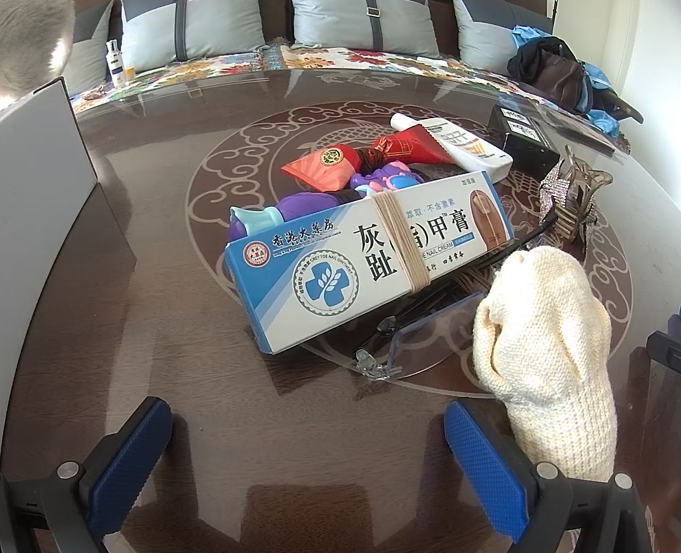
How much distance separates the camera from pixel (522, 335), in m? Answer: 0.092 m
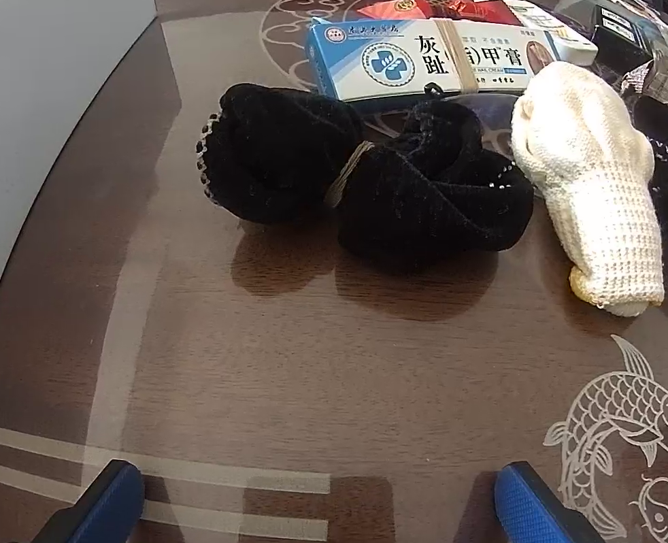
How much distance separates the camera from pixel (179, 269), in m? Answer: 0.142 m
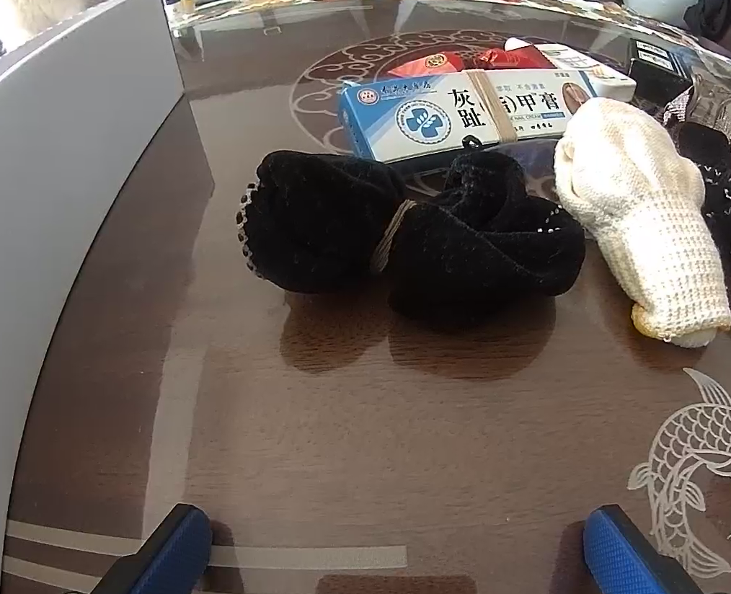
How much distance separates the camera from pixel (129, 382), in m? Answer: 0.139 m
